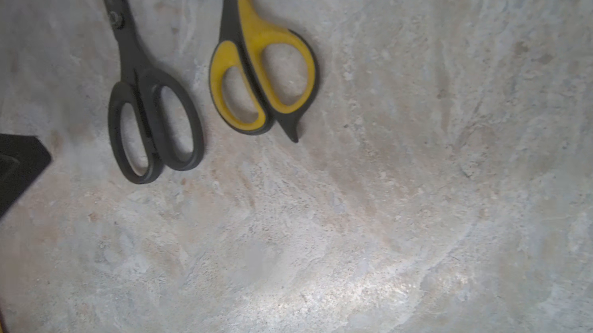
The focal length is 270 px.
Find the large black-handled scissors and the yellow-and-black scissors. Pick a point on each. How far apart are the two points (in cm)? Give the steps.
Large black-handled scissors: pixel (139, 86), depth ≈ 18.2 cm
Yellow-and-black scissors: pixel (246, 35), depth ≈ 15.8 cm
Difference in the image plane ≈ 8.2 cm
Depth difference = 18.2 - 15.8 = 2.4 cm
Straight-line distance = √(difference in the image plane² + depth difference²) = √(8.2² + 2.4²) = 8.5 cm
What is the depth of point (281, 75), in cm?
17.0
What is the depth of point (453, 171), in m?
0.16
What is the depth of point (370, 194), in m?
0.17
